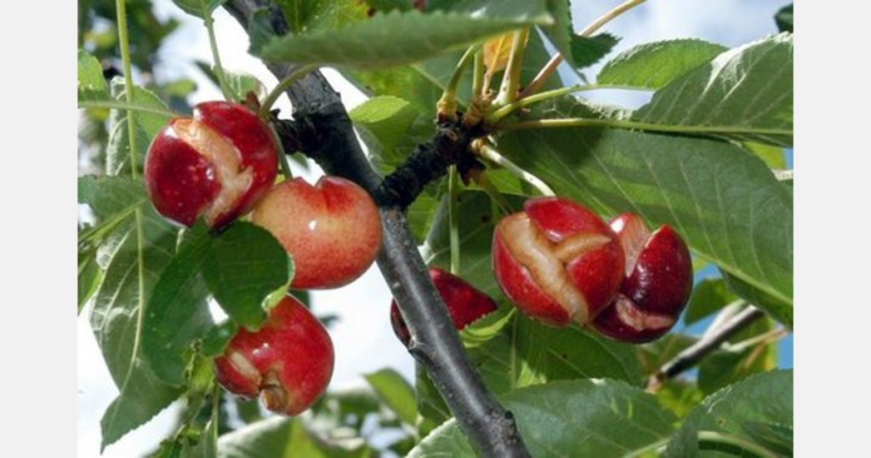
Q: the depth at the ripe red fruit at (557, 261)? [m] Return JSON.
A: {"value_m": 0.359}
Q: the depth at the thin twig at (703, 346)? [m] Return JSON.
A: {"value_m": 0.613}
Q: the depth at the green leaf at (676, 197)? [m] Return JSON.
A: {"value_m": 0.397}
Q: the depth at the point at (192, 135)? [m] Return JSON.
A: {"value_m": 0.336}
Q: the depth at the point at (226, 231)? [m] Return JSON.
A: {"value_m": 0.334}
Q: the depth at the point at (552, 220)? [m] Return JSON.
A: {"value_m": 0.361}
Q: How far does the point at (569, 286) lie from the point of view of this shot? [m] Return JSON.
A: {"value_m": 0.359}
